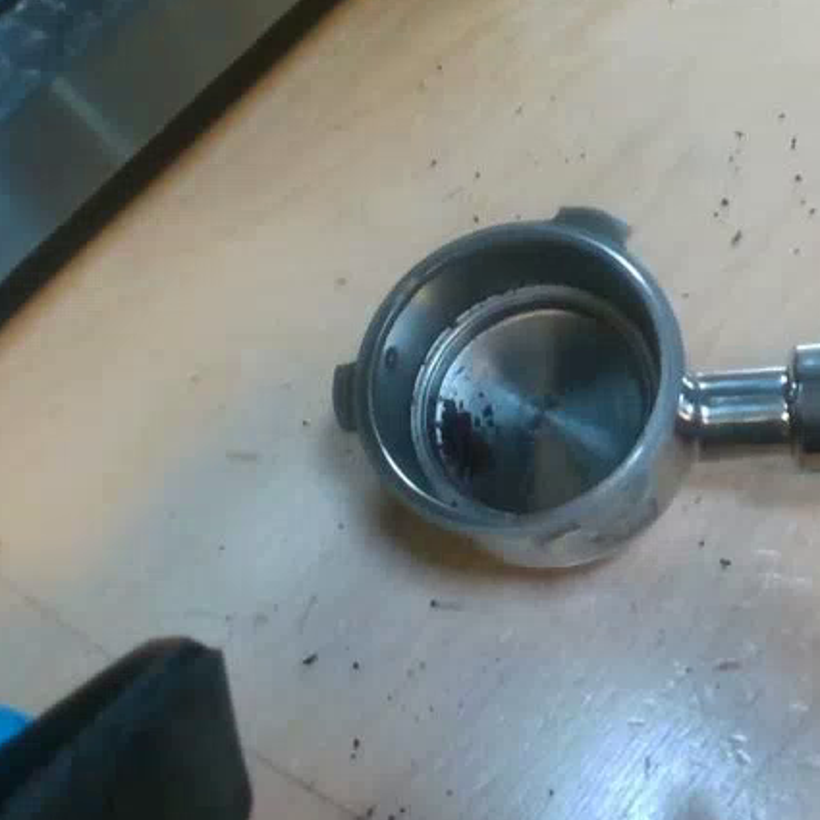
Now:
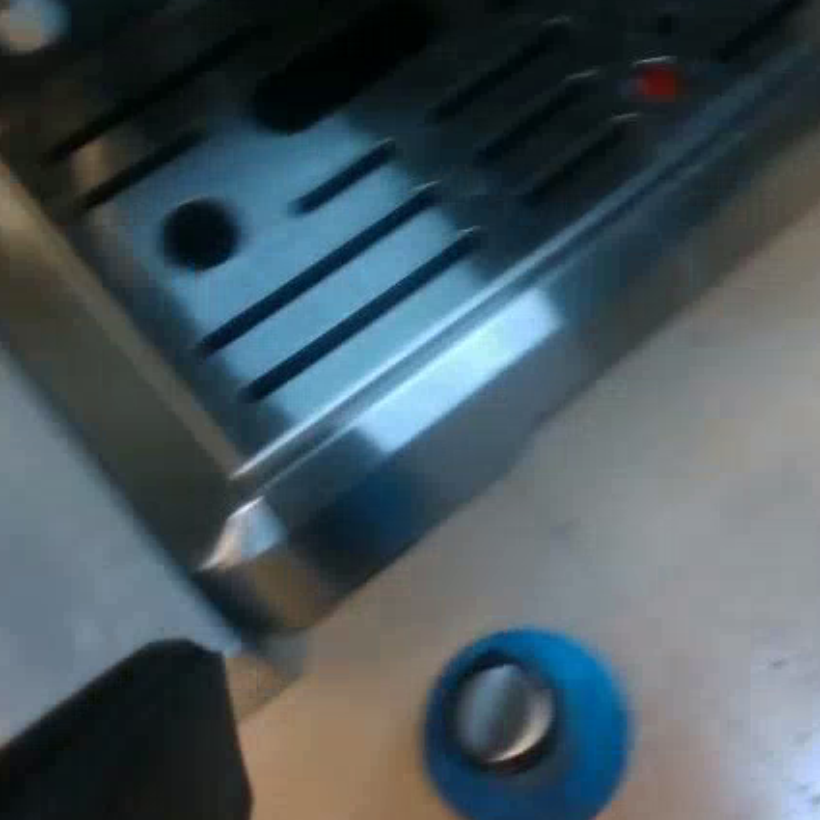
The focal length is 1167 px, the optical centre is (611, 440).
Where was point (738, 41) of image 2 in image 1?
out of view
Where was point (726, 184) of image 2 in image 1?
[86, 22]
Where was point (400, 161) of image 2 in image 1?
out of view
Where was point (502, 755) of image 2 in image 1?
out of view
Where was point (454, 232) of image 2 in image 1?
out of view
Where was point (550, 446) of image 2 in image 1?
out of view
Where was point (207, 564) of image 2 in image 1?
out of view
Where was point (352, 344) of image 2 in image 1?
out of view
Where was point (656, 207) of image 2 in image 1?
out of view
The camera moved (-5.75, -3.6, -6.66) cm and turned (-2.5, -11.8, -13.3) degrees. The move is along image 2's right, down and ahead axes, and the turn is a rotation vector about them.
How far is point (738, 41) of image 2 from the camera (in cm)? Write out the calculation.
In image 1: out of view, so can't triangulate
Depth by eye: about 29.6 cm
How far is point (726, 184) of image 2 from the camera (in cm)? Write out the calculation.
In image 1: (86, 22)
Lens distortion: small
Without the rotation = (86, 22) rotated by (2.5, 11.8, 13.3) degrees = (454, -88)
Parallax in x = 454 - 726 = -272 px
Pixels from centre = 454 - 611 = -157 px
Depth = (focal length * move right - pixels from centre * move ahead) / parallax = (1167 * (-5.75) - (-157) * (-6.66)) / (-272) = (-6710.25 - 1045.62) / (-272) = -7755.87 / (-272) = 28.5 cm
